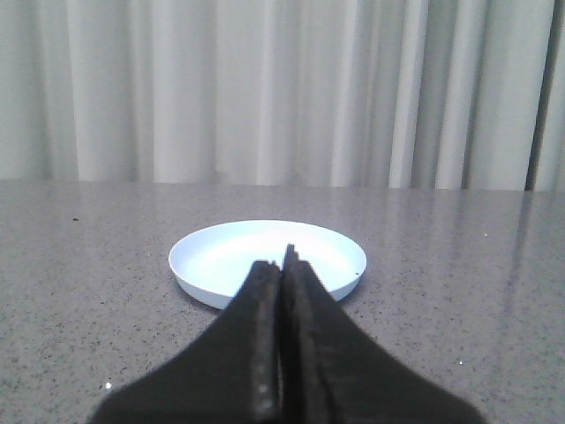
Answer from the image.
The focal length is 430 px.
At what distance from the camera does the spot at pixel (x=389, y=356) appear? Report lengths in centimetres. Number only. 7.4
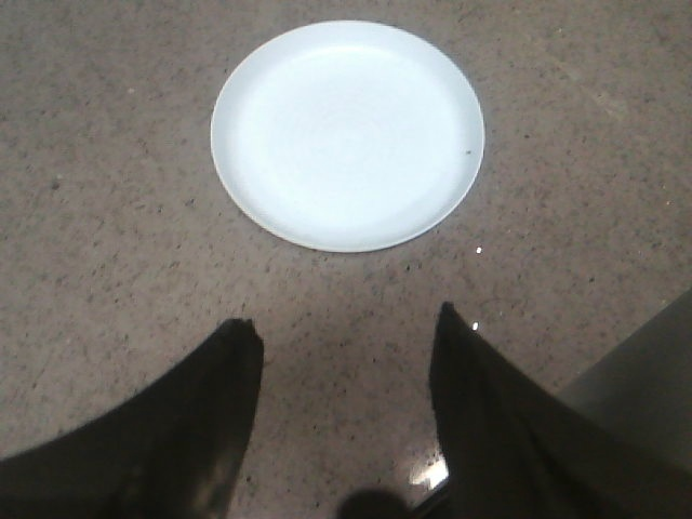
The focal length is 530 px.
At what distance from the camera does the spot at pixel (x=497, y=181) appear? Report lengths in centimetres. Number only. 36.1
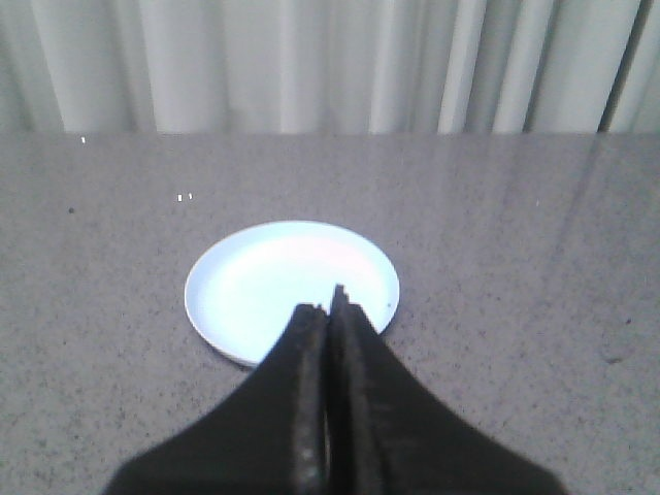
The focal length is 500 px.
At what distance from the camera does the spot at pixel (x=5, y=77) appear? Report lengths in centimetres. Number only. 70.8
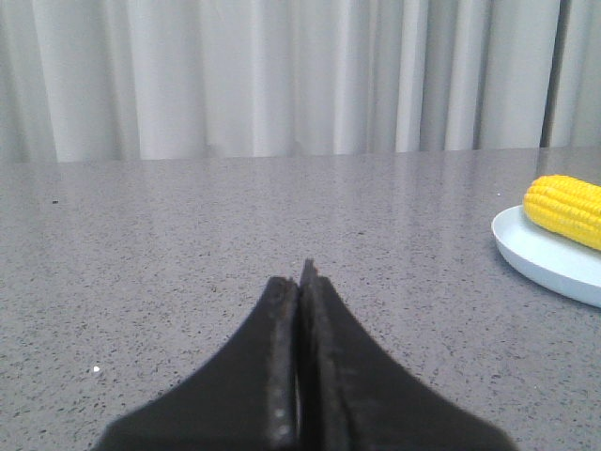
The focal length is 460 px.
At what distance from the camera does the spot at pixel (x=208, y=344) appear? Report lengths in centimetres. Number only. 27.4
